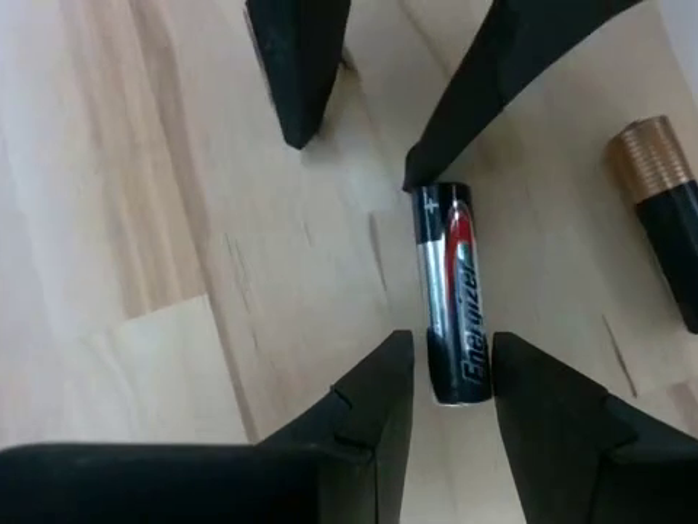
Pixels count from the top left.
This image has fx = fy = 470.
Input: Which side of the copper-and-black battery at column 652, row 168 would you tap to send it toward the middle of the picture, right or left?
Output: right
Input: Suppose the silvery cylindrical battery at column 444, row 226 gets packed so it sits right over the copper-and-black battery at column 652, row 168. In the photo, does the silvery cylindrical battery at column 444, row 226 move left or right?
Output: right
